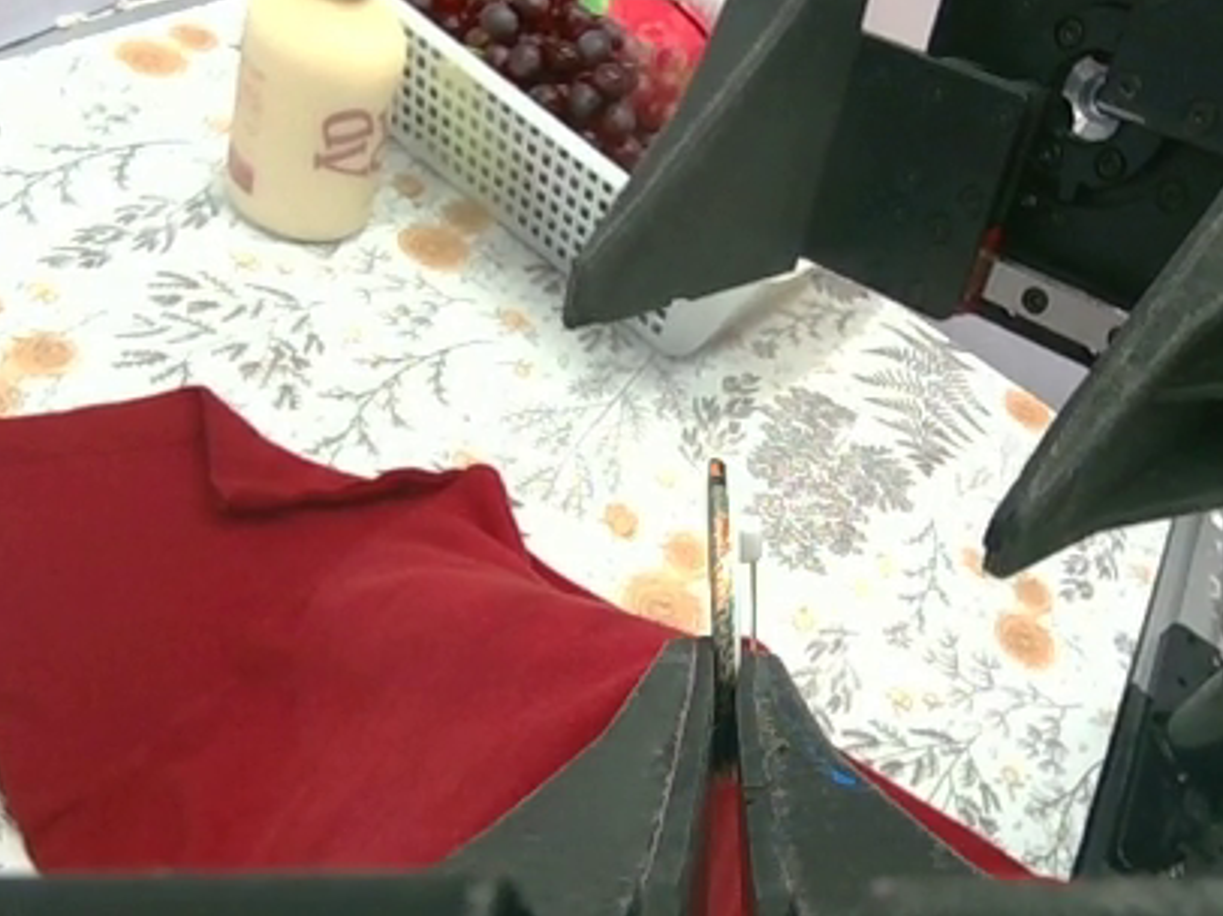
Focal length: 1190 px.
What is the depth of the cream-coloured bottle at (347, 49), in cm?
54.3
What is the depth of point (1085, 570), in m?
0.733
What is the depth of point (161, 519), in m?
0.488
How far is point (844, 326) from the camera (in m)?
0.797
